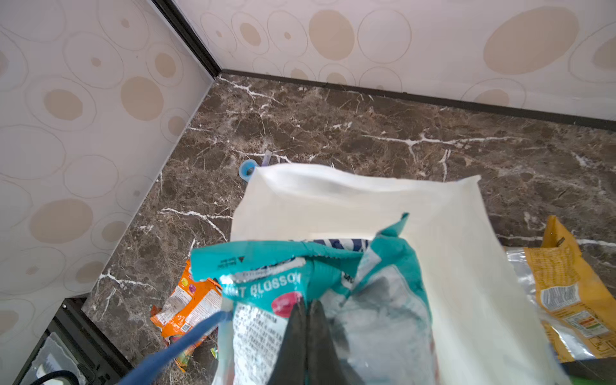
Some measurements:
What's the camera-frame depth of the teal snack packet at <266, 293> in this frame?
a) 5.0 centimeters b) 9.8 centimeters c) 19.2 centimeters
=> b
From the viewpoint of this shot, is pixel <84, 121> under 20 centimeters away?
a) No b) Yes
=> a
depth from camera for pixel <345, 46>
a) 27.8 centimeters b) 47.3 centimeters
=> b
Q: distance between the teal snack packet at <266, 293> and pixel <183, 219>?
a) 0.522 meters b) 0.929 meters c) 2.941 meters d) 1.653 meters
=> a
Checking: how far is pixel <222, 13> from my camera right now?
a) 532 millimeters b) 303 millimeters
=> a
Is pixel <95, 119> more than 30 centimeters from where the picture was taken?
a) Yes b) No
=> a
